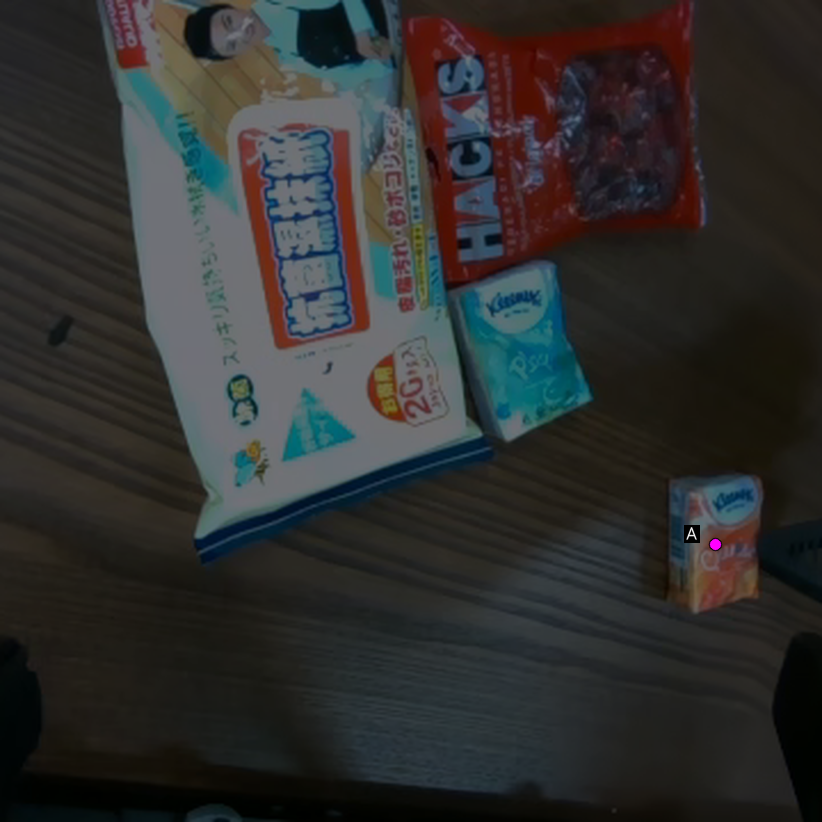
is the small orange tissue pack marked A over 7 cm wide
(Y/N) N.
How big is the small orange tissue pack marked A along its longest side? 7.7 cm.
